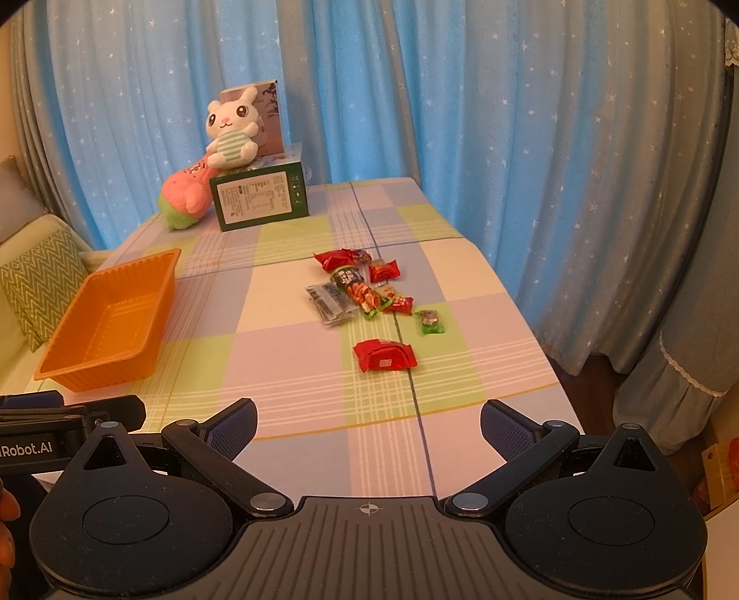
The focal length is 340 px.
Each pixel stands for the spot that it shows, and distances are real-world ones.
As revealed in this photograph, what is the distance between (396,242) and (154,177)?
104.0 cm

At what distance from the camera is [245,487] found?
6.0cm

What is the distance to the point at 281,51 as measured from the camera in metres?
0.69

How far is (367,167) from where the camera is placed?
1.00m

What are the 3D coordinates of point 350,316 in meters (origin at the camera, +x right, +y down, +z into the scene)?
(-0.023, -0.004, 0.460)

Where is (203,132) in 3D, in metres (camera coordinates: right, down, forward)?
(-0.544, -0.619, 0.932)

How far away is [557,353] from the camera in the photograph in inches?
50.70

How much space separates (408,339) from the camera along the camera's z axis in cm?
42.6

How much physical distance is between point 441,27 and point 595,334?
114.8 centimetres

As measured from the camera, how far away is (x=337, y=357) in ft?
1.35

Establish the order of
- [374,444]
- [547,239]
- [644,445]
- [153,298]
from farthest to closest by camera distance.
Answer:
1. [547,239]
2. [153,298]
3. [374,444]
4. [644,445]

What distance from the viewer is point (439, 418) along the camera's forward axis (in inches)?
13.16

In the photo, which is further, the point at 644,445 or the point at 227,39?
the point at 227,39

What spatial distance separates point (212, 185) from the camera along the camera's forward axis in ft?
2.12

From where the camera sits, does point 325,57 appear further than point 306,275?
Yes

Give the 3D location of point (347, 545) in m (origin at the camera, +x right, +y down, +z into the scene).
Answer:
(-0.003, 0.036, 0.046)

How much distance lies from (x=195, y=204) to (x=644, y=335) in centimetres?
156.6

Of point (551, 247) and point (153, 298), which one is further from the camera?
point (551, 247)

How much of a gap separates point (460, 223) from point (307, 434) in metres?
0.92

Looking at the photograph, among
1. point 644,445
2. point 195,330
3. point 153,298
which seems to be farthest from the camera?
point 153,298

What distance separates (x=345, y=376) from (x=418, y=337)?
4.15 inches

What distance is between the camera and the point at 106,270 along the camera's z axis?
0.51 m

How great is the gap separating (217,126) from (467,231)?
0.80m
